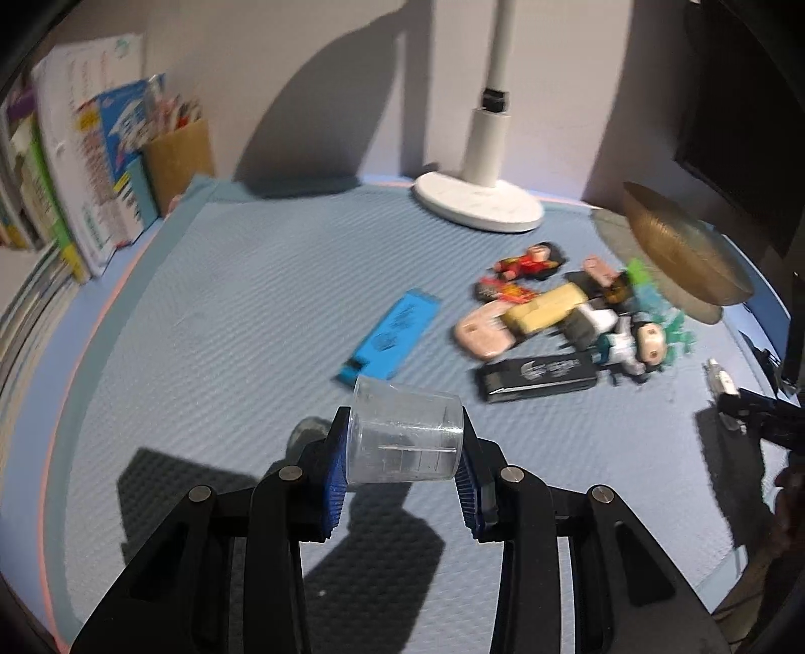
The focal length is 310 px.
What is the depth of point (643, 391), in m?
0.179
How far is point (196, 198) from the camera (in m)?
0.291
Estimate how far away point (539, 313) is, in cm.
19.1
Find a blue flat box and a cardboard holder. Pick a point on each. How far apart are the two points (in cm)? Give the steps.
Blue flat box: pixel (390, 332), depth ≈ 18.2 cm
Cardboard holder: pixel (181, 163), depth ≈ 26.4 cm
Gap in the image plane ≈ 33.6 cm
Depth gap = 26.4 - 18.2 = 8.2 cm
Total distance = √(gap in the image plane² + depth gap²) = √(33.6² + 8.2²) = 34.6 cm
